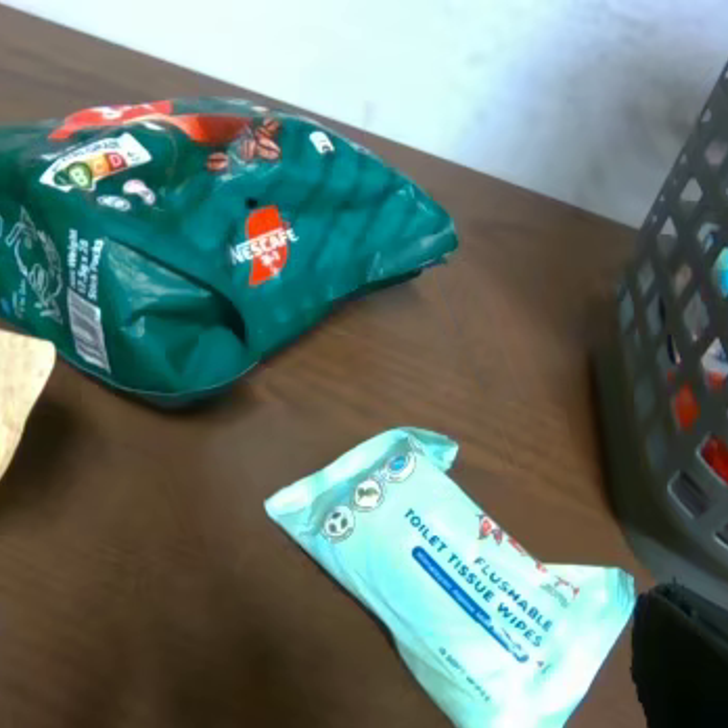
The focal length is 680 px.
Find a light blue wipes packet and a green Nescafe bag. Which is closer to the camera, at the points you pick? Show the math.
Light blue wipes packet: at (505, 624), depth ≈ 22.0 cm
Green Nescafe bag: at (162, 229), depth ≈ 27.5 cm
Comparison: 22.0 < 27.5
Answer: light blue wipes packet
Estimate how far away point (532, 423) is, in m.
0.365
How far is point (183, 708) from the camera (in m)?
0.216
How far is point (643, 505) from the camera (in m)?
0.307
